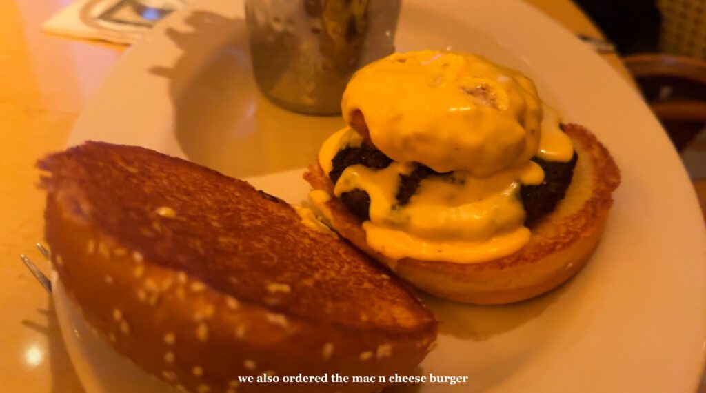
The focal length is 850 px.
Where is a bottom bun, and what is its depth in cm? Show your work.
Pixel: (522, 266)
Opposite edges: (355, 245), (607, 215)
Size in the image = √((607 - 355)² + (245 - 215)²) = 254 px
True size ≈ 9.2 cm
Depth = focal length · true size / size in the image = 850 · 9.2 / 254 = 30.8 cm
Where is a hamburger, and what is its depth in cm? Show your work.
Pixel: (463, 179)
Opposite edges: (340, 130), (600, 234)
Size in the image = √((600 - 340)² + (234 - 130)²) = 280 px
True size ≈ 10.1 cm
Depth = focal length · true size / size in the image = 850 · 10.1 / 280 = 30.7 cm
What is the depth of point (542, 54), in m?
0.425
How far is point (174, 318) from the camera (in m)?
0.243
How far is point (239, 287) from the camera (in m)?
0.245
